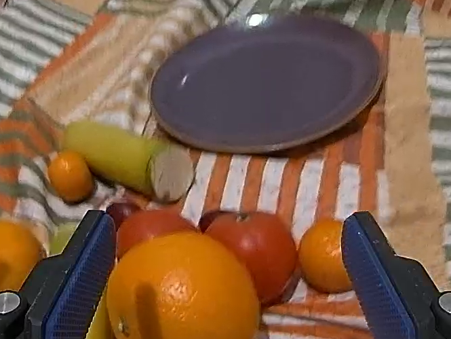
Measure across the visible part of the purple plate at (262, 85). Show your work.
Physical span ~ 19.1 cm
Edges: (155, 114), (378, 52)
Span in the image = sqrt((378 - 155)**2 + (114 - 52)**2) = 231 px
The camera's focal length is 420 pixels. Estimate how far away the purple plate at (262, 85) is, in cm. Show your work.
Distance from the camera = focal length * physical span / span in the image = 420 * 19.1 / 231 = 34.7 cm
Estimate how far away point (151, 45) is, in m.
0.395
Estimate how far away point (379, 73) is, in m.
0.309
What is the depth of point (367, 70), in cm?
32.0
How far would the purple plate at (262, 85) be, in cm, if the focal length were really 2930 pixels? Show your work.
Distance from the camera = focal length * physical span / span in the image = 2930 * 19.1 / 231 = 242.3 cm
